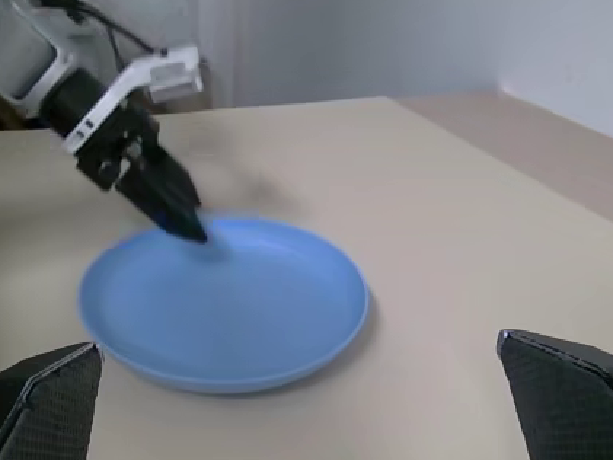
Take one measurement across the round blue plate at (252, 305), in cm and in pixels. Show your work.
Physical span ≈ 17.8 cm
Endpoints: (79, 305), (367, 305)
Apparent span = 367 - 79 = 288 px
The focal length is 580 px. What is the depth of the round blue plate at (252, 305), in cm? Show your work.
Distance from the camera = focal length × physical span / apparent span = 580 × 17.8 / 288 = 35.8 cm
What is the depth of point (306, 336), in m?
0.352
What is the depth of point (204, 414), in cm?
30.5
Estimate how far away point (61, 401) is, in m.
0.081
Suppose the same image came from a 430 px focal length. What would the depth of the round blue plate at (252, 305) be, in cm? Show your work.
Distance from the camera = focal length × physical span / apparent span = 430 × 17.8 / 288 = 26.6 cm
